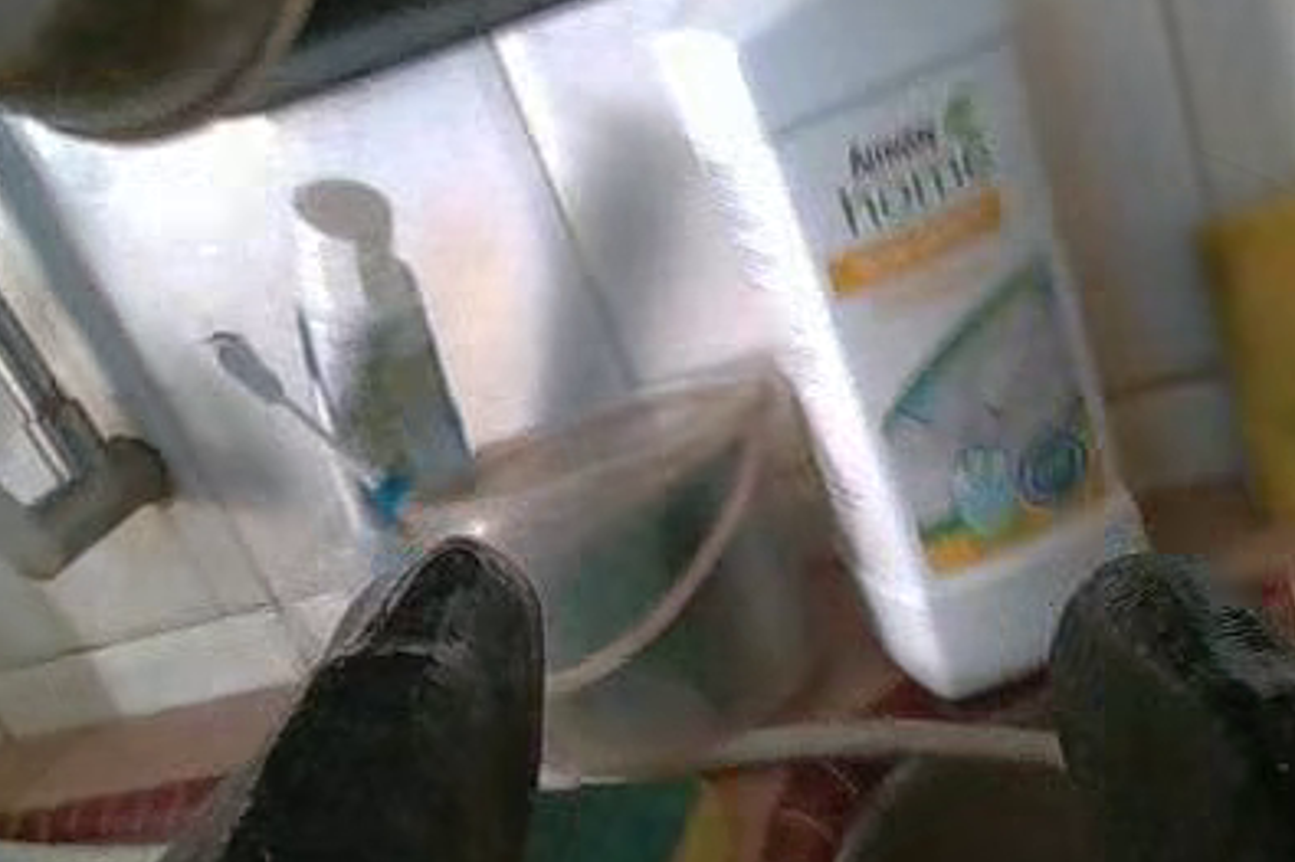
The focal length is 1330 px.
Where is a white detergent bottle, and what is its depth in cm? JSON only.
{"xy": [899, 388], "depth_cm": 32.3}
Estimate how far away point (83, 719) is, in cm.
61.5
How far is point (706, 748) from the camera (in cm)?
36.2
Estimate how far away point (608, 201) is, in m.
0.423
